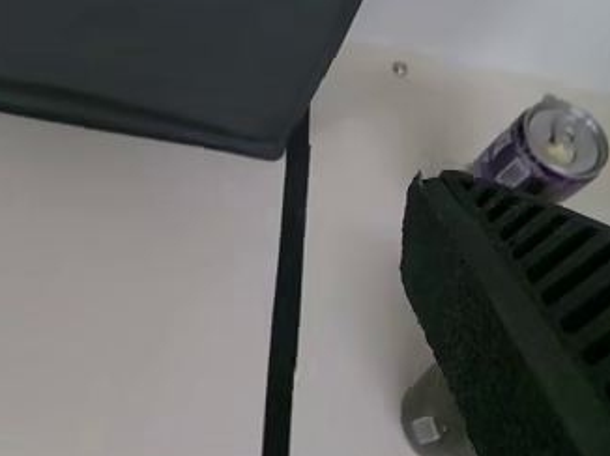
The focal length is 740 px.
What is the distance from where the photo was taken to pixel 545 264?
95 millimetres

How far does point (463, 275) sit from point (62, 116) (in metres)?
0.483

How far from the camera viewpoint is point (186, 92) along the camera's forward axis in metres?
0.498

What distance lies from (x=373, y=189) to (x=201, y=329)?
180 millimetres

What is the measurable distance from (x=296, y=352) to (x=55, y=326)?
0.540 ft

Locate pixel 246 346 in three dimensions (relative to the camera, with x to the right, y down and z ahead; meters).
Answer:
(-0.041, 0.080, 0.511)

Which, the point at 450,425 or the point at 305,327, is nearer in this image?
the point at 450,425

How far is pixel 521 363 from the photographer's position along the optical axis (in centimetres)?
8.1

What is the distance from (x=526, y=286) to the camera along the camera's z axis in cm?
9.0

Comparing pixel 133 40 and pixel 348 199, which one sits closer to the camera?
pixel 133 40

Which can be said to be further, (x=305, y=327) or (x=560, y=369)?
(x=305, y=327)

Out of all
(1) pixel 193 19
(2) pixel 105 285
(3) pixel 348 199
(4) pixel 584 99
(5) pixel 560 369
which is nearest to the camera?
(5) pixel 560 369

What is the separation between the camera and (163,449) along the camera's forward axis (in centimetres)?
46.9

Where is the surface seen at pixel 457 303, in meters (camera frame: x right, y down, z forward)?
(0.019, 0.009, 0.099)

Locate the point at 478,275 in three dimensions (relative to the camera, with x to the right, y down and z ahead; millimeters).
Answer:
(20, 5, 92)

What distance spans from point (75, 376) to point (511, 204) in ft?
1.362

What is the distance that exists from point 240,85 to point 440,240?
401 millimetres

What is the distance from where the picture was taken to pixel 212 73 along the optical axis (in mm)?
477

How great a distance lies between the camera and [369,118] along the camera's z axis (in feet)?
2.025

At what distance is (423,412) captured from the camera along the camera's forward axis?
490 mm

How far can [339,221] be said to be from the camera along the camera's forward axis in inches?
22.47

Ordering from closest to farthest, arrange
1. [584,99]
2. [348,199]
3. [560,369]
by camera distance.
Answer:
[560,369] < [348,199] < [584,99]

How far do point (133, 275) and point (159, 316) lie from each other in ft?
0.112
